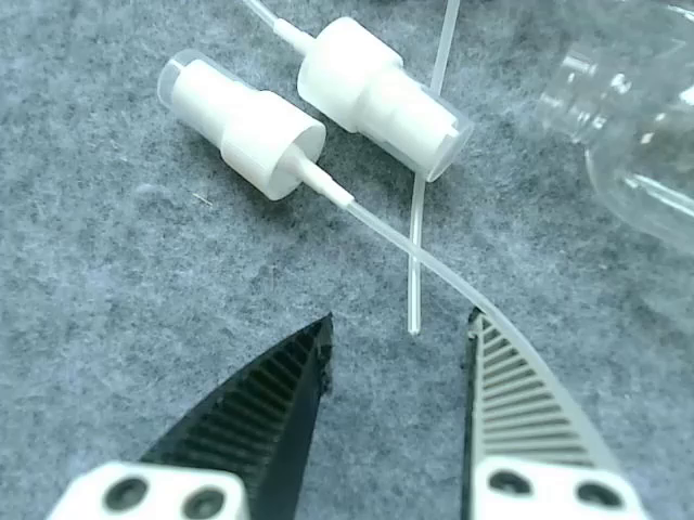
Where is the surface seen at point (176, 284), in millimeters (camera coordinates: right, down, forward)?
(-48, 7, 138)

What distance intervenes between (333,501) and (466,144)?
10.2cm

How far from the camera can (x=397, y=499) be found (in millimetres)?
130

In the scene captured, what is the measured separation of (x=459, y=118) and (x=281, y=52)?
5.5 centimetres

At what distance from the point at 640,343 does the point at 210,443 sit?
0.346 ft

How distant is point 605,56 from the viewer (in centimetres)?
12.7

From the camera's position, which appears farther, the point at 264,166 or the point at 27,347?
the point at 27,347

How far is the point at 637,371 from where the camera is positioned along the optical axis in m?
0.12

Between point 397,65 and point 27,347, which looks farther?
point 27,347

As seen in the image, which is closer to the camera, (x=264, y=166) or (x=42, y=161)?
(x=264, y=166)

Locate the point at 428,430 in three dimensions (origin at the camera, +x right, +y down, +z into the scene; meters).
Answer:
(0.022, 0.045, 0.129)

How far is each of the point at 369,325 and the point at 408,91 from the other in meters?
0.06

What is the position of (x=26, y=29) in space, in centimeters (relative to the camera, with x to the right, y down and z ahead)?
(-9.7, -7.0, 14.7)

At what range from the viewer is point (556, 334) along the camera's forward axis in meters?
0.13

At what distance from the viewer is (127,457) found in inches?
5.42

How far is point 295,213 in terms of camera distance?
13.5 centimetres

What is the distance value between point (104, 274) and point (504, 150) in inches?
4.59

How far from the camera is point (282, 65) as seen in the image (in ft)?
0.45

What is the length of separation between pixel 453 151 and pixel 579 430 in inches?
2.69

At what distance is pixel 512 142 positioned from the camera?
0.13 m

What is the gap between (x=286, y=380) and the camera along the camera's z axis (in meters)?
0.10
